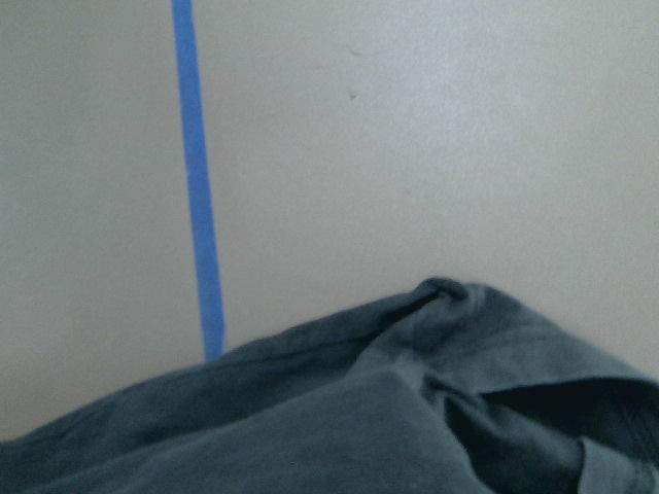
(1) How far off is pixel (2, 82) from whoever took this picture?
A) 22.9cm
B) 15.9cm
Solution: A)
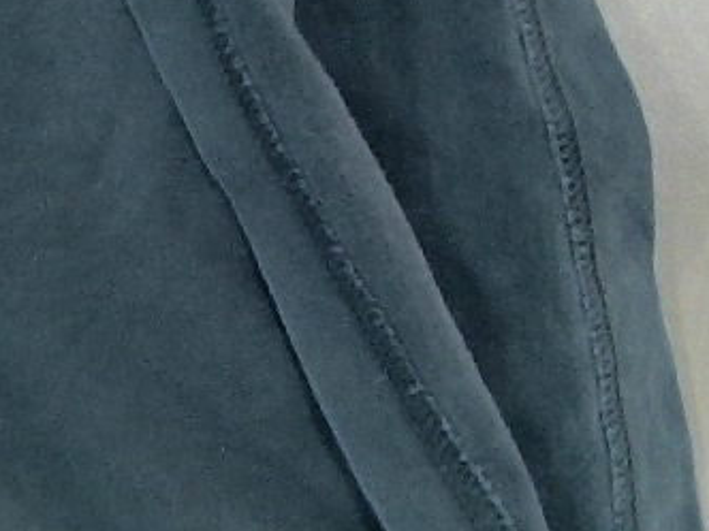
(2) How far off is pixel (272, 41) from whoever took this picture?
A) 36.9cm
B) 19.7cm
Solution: B)
